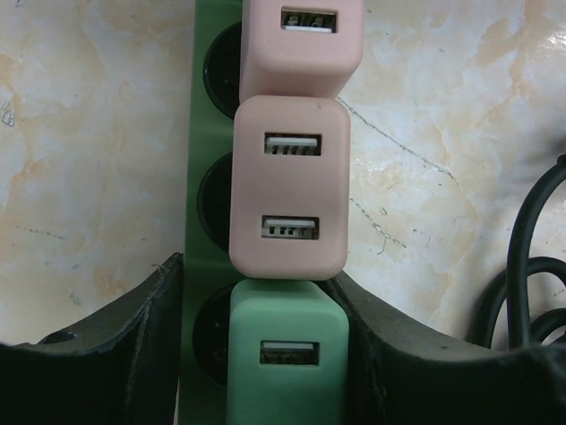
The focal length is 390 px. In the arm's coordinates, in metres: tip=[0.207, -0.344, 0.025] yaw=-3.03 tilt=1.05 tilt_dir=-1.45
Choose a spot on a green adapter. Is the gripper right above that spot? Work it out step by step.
Green adapter: at (287, 323)
Spot straight below the gripper: (250, 265)
Error right in the picture ≈ 0.009 m
Error up in the picture ≈ -0.016 m
Picture right, in the arm's axes = (cos(yaw), sin(yaw)) = (cos(-3.03), sin(-3.03)) = (-0.994, -0.111)
Picture up, in the arm's axes = (-sin(yaw), cos(yaw)) = (0.111, -0.994)
Move = error right × picture right + error up × picture up = 0.009 × (-0.994, -0.111) + (-0.016) × (0.111, -0.994) = (-0.011, 0.015) m
New position = tip + move = (0.207, -0.344) + (-0.011, 0.015) = (0.196, -0.329) m
Distance to move = √((-0.011)² + 0.015²) = 0.019 m
Lined up (within 0.02 m)? 0.019 < 0.02, so yes
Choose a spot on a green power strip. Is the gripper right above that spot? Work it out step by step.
Green power strip: at (211, 273)
Spot straight below the gripper: (250, 265)
Error right in the picture ≈ -0.013 m
Error up in the picture ≈ -0.005 m
Picture right, in the arm's axes = (cos(yaw), sin(yaw)) = (cos(-3.03), sin(-3.03)) = (-0.994, -0.111)
Picture up, in the arm's axes = (-sin(yaw), cos(yaw)) = (0.111, -0.994)
Move = error right × picture right + error up × picture up = -0.013 × (-0.994, -0.111) + (-0.005) × (0.111, -0.994) = (0.012, 0.006) m
New position = tip + move = (0.207, -0.344) + (0.012, 0.006) = (0.219, -0.338) m
Distance to move = √(0.012² + 0.006²) = 0.013 m
Lined up (within 0.02 m)? 0.013 < 0.02, so yes
